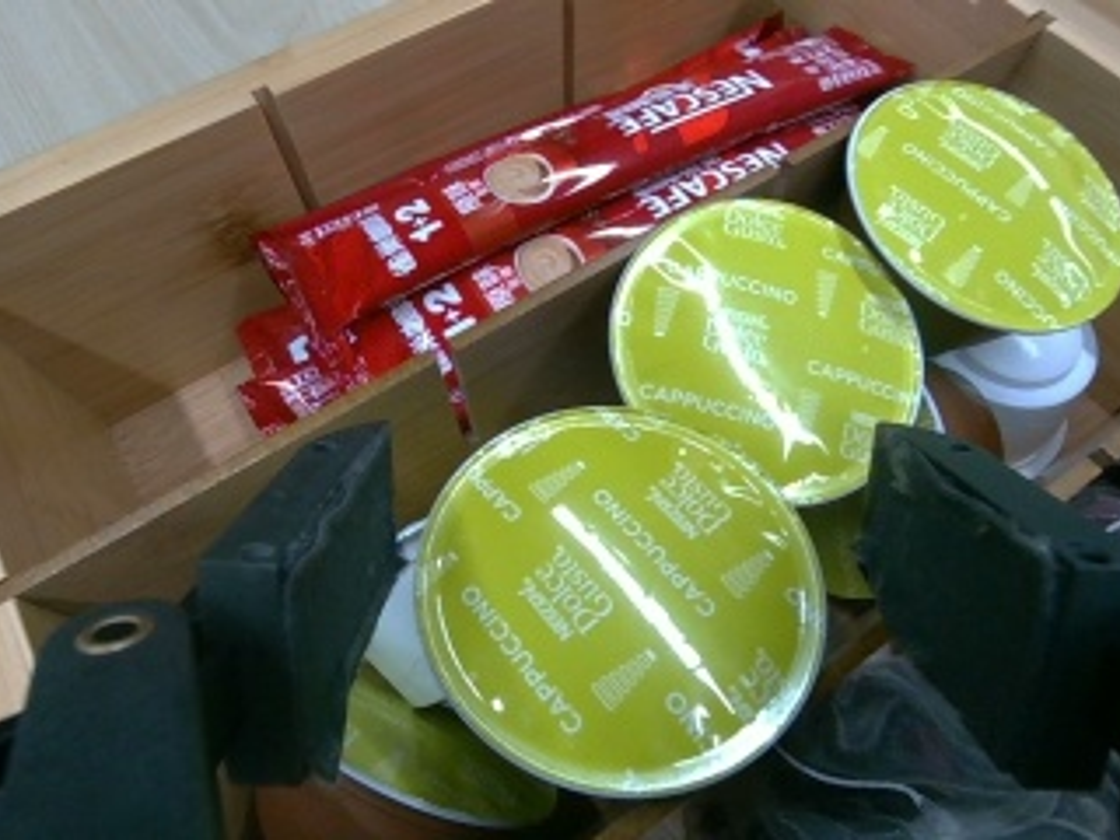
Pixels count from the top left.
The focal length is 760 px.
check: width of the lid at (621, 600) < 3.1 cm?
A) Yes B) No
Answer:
B
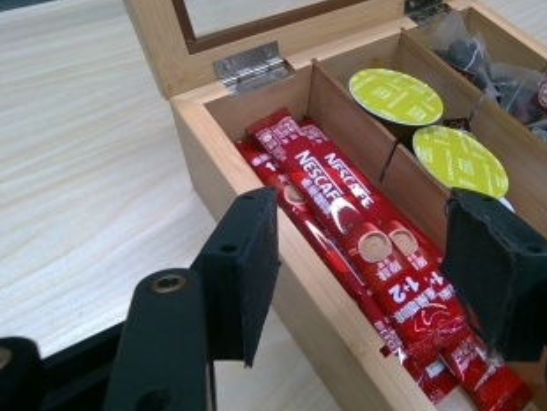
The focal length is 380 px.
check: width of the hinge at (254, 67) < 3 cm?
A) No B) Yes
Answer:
B
